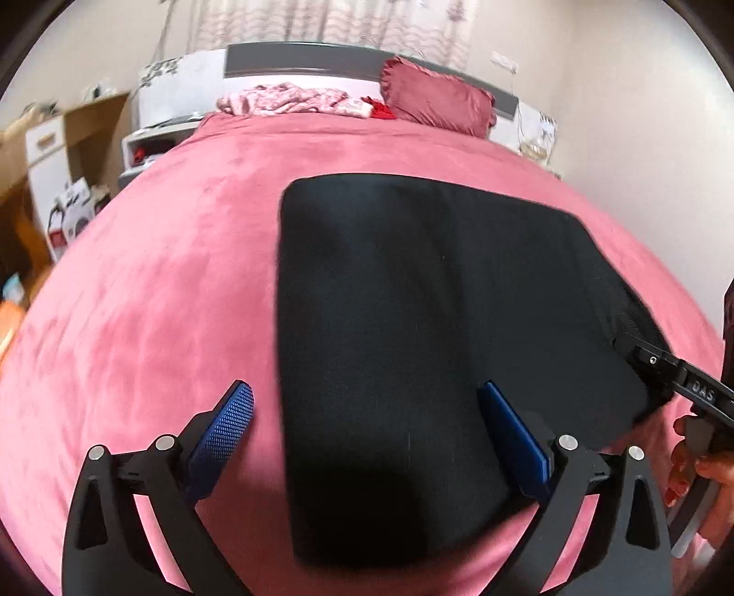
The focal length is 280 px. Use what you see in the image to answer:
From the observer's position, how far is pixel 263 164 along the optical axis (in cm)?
39.3

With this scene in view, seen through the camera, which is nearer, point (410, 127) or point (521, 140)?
point (410, 127)

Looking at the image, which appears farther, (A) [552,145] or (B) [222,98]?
(A) [552,145]

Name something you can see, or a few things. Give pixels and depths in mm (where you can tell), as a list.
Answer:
- pink pillow [436,103]: 1298 mm
- black pants [413,321]
- grey headboard [321,57]
- pink bed [152,298]: 171 mm

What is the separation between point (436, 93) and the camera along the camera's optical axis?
1.27m

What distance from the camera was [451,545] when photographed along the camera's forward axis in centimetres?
8.0

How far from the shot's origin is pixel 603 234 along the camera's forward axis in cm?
54.5

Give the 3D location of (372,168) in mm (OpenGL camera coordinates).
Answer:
(7, 238, -442)

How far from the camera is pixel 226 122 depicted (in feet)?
2.57

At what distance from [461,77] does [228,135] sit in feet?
5.29

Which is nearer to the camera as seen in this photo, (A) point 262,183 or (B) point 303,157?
(A) point 262,183

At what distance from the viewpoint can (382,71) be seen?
1.23 meters

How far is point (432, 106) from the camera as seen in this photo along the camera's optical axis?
4.282 ft

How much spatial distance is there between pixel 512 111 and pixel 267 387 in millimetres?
2328

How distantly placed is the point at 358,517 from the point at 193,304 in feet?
0.56

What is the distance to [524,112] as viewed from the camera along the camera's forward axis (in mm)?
1532

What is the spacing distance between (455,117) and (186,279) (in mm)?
1745

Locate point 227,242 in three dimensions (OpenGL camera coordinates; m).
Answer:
(-0.127, 0.059, -0.230)
